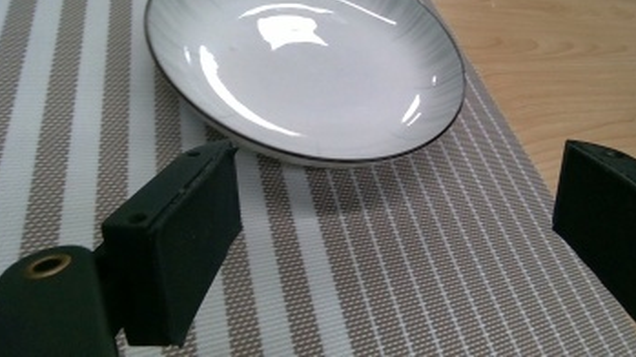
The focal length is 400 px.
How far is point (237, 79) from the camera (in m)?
0.224
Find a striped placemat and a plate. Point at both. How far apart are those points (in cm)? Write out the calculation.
Striped placemat: at (398, 259), depth ≈ 18.8 cm
Plate: at (310, 57), depth ≈ 25.2 cm
Gap across the image ≈ 12.0 cm
Depth gap = 25.2 - 18.8 = 6.4 cm
Distance = √(gap across the image² + depth gap²) = √(12.0² + 6.4²) = 13.6 cm
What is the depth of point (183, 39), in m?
0.214
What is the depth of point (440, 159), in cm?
23.5
